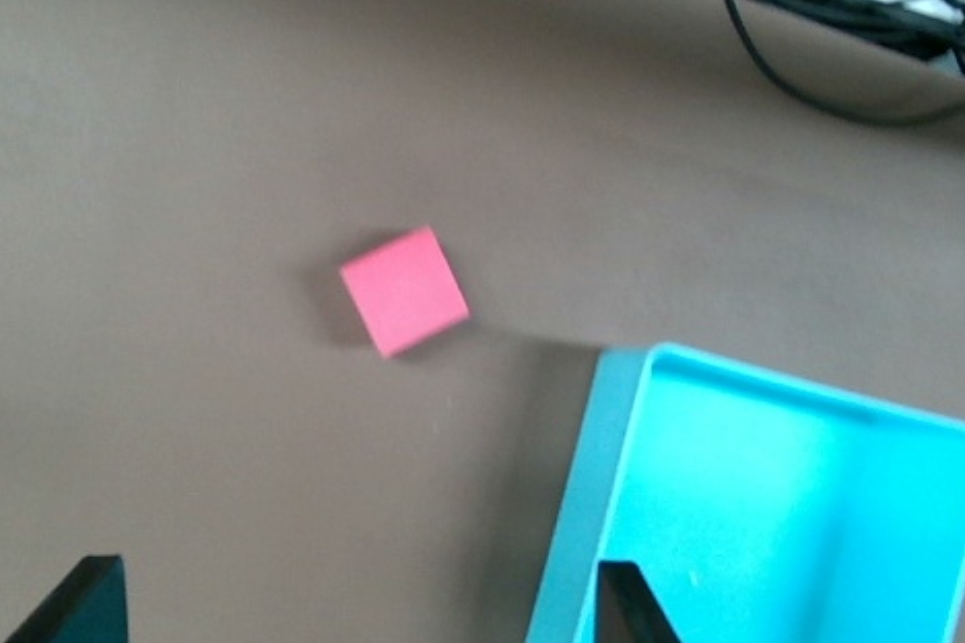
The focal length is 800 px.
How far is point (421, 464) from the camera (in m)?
0.550
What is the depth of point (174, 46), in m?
0.523
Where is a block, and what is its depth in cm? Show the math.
Pixel: (405, 289)
Endpoints: (382, 246), (427, 336)
Span in the image = sqrt((427 - 382)^2 + (336 - 246)^2) = 101 px
True span ≈ 6.2 cm
Distance from the camera = focal length * true span / span in the image = 800 * 6.2 / 101 = 49.1 cm
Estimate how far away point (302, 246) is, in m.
0.536
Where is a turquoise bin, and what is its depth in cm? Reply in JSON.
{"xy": [799, 520], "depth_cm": 58.9}
